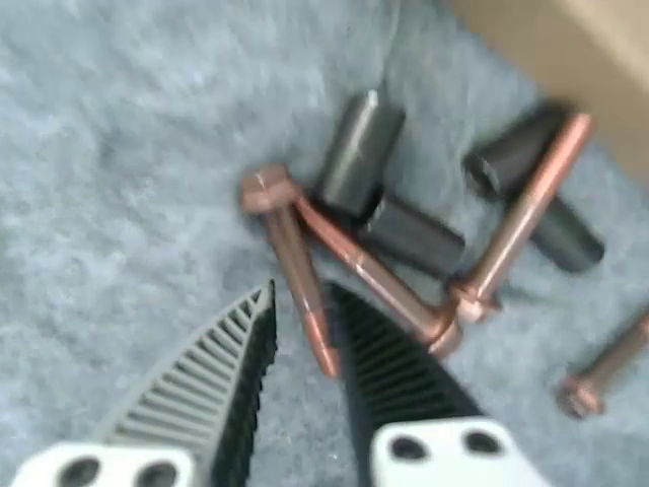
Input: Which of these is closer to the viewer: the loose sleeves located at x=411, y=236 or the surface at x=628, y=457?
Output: loose sleeves located at x=411, y=236
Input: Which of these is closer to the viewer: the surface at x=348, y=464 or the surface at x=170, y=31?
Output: surface at x=170, y=31
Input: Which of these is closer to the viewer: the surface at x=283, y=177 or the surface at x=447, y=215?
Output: surface at x=283, y=177
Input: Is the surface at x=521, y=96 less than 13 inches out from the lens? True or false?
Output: True
